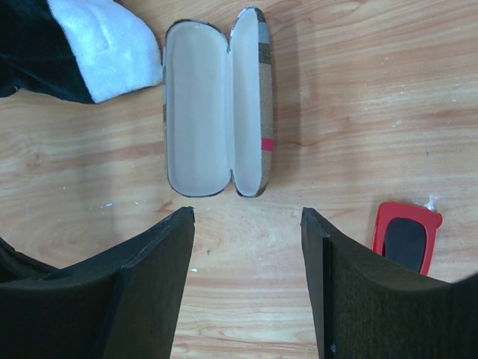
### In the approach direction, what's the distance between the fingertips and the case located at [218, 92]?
The case located at [218, 92] is 0.177 m ahead.

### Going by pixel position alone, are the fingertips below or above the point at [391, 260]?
The fingertips appear above the point at [391, 260] in the camera image.

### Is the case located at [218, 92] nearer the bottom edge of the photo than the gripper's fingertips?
No.

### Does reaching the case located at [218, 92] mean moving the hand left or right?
Left, judging by the image.

